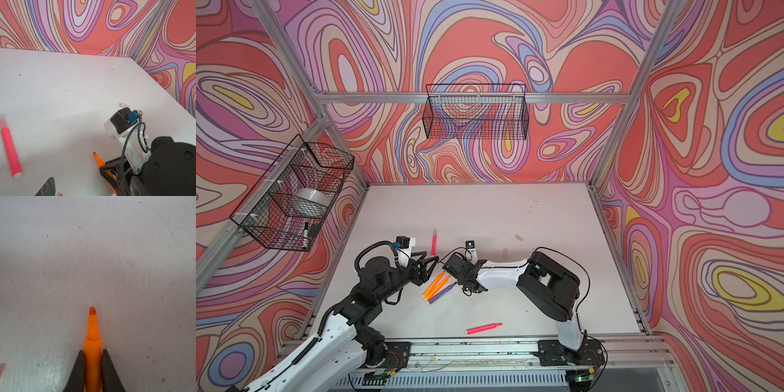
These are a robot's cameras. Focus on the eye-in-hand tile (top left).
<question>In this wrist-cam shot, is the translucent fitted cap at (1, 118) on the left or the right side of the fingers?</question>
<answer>Left</answer>
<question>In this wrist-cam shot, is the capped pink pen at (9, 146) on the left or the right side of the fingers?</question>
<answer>Left</answer>
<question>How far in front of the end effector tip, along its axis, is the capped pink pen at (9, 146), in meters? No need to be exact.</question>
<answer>0.13 m</answer>
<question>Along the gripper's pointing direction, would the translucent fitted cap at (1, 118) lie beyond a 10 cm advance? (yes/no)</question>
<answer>Yes</answer>
